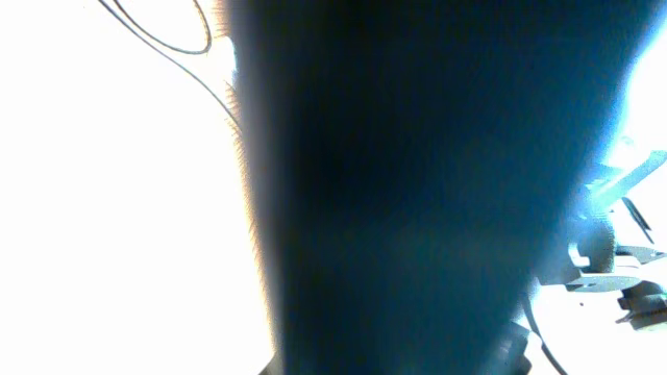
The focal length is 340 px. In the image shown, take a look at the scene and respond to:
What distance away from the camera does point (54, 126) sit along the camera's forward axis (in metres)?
0.259

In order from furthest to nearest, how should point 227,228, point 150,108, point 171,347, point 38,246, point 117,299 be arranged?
1. point 227,228
2. point 150,108
3. point 171,347
4. point 117,299
5. point 38,246

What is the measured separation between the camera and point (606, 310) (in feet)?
1.246

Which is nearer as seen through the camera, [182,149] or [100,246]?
[100,246]

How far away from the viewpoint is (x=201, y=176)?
1.248ft

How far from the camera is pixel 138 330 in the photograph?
260 mm

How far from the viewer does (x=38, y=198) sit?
9.16 inches

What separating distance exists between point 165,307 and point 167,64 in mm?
276

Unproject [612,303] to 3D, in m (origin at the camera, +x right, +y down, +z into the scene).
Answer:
(0.313, 0.130, 0.377)

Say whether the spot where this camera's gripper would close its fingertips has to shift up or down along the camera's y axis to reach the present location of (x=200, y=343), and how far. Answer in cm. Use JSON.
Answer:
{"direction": "down", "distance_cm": 10.7}

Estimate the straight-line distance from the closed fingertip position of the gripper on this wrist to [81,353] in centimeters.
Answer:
22.5

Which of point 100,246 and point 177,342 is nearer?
point 100,246

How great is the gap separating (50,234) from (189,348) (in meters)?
0.142

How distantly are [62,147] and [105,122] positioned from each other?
4.9 cm

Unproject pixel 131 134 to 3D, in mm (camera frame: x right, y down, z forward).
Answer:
(-192, -51, 319)

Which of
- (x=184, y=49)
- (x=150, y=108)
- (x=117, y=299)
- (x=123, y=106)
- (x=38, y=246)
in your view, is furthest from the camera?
(x=184, y=49)

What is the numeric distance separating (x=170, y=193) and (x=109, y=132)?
75mm

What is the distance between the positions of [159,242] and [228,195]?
0.117 metres

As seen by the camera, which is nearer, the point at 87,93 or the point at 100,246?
the point at 100,246

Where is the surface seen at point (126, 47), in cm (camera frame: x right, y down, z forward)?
(-21.7, -14.7, 35.0)

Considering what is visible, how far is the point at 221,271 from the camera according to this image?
35.8 centimetres

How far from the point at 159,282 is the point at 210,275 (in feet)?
0.186

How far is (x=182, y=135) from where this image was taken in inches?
14.89

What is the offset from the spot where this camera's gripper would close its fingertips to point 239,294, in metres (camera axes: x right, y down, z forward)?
(-0.103, 0.082, 0.272)

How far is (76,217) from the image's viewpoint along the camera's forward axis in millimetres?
251

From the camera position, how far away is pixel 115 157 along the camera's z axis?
0.295 m
